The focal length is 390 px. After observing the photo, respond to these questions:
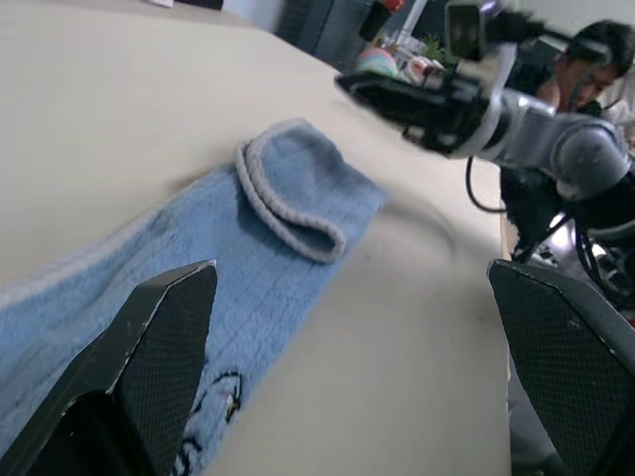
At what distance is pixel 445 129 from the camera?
29.8 centimetres

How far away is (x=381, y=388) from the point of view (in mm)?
201

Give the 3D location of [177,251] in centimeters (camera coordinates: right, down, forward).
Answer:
(-6.8, 0.6, 19.2)

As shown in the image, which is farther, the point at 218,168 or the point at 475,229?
the point at 475,229

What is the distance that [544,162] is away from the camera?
0.34 metres

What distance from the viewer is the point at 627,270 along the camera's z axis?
0.38m

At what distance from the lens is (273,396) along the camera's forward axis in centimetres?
17.0

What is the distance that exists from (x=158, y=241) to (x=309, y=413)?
0.355 ft

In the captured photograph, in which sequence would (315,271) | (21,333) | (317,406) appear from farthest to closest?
(315,271)
(317,406)
(21,333)

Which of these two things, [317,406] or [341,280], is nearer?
[317,406]

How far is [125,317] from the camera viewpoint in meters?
0.07

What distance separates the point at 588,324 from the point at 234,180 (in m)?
0.22

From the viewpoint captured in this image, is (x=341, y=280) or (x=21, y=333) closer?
(x=21, y=333)

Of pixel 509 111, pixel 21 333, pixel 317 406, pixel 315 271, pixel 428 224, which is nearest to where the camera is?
pixel 21 333

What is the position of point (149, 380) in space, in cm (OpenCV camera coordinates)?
(-2.8, 2.4, 6.6)

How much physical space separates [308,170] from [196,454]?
0.706 ft

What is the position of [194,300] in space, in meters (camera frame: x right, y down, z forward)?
(-0.027, 0.014, 0.089)

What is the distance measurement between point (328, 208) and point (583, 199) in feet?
0.80

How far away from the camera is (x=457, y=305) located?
0.972 ft

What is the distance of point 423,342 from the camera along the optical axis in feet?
0.80

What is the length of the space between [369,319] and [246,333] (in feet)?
0.29

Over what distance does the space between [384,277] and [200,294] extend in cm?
20.6

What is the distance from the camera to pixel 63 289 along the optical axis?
0.516 ft
